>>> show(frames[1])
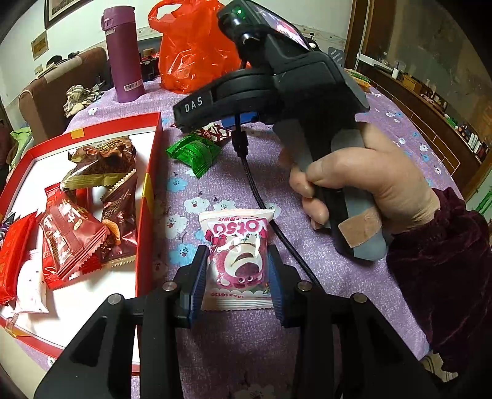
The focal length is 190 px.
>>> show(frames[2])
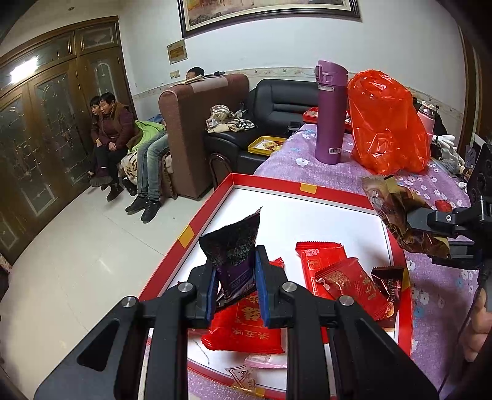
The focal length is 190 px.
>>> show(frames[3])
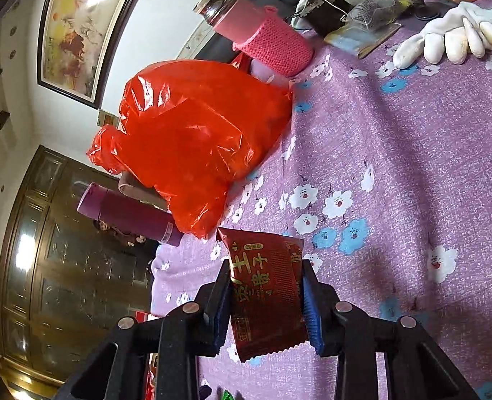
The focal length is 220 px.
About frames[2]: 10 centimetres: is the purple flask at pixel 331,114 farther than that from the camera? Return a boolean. True
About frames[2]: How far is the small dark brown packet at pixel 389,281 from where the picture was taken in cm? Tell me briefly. Roughly 13.8 centimetres.
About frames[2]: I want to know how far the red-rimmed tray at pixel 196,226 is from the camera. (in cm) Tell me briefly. It's about 23.8 centimetres away.
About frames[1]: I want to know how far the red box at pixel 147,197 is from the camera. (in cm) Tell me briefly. Roughly 13.4 centimetres from the viewpoint.
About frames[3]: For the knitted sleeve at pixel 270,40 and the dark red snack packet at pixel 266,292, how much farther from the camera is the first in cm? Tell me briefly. About 14.8 centimetres further away.
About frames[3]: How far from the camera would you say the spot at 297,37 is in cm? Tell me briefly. Somewhere near 26.0 centimetres.
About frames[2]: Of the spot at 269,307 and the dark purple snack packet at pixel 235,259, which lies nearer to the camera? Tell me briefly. The spot at 269,307, it seems.
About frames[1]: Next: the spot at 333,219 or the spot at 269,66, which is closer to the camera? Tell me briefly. The spot at 269,66 is nearer.
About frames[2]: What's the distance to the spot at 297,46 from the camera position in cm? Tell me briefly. Roughly 125.7 centimetres from the viewpoint.
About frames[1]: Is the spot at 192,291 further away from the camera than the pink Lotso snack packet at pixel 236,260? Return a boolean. False
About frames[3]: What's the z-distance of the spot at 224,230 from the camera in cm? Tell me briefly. About 12.3 centimetres.
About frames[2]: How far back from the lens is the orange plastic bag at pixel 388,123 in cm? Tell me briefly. About 29.6 centimetres from the camera.
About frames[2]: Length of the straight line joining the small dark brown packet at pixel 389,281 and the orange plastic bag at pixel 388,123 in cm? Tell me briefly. It comes to 35.2 centimetres.
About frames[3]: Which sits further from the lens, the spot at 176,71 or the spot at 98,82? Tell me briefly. The spot at 98,82.
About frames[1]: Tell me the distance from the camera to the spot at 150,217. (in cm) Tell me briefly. Approximately 13.8 centimetres.
